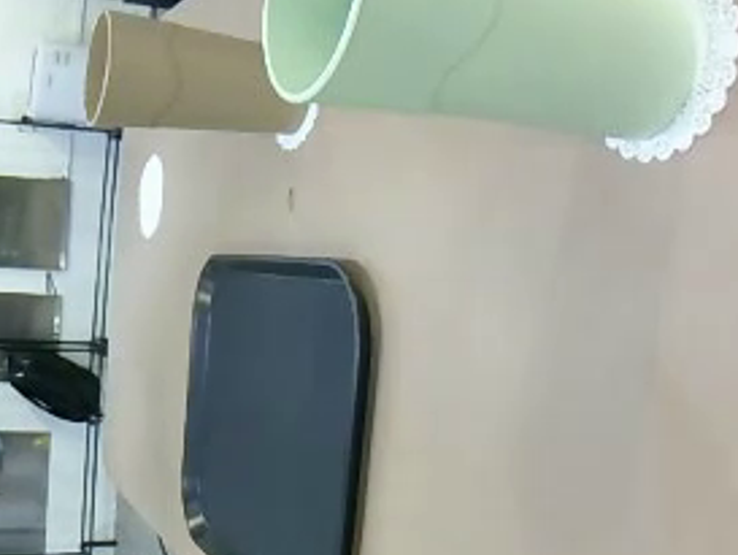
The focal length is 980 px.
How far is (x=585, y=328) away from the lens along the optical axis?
441mm

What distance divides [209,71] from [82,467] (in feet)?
13.251

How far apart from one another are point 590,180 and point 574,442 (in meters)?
0.120

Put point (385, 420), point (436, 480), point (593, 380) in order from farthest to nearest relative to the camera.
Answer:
point (385, 420), point (436, 480), point (593, 380)

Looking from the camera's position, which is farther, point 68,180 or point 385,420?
point 68,180

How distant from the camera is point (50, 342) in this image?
4.297 metres

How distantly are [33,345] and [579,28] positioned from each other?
13.827ft

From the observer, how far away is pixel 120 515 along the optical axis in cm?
447.2

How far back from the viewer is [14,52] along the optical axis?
426.2 centimetres

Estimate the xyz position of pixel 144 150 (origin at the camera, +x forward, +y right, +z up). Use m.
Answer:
(1.149, -0.264, 0.156)

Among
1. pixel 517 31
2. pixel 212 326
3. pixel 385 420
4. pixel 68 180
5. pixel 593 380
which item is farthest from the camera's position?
pixel 68 180

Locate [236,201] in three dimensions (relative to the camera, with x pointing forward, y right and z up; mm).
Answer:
(863, -115, 68)

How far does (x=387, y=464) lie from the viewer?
0.587 metres

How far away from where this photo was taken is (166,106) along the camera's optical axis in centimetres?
68.1

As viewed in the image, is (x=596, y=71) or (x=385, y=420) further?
(x=385, y=420)

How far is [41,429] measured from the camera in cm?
431.1

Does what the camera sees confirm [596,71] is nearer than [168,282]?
Yes

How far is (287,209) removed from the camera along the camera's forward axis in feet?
2.475

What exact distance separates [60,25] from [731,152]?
174.59 inches

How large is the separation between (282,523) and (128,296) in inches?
21.52

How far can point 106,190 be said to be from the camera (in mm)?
4445

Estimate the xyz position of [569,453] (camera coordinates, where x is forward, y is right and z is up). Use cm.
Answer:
(44.3, 9.3, -7.9)

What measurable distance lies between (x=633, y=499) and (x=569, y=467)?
0.152 feet
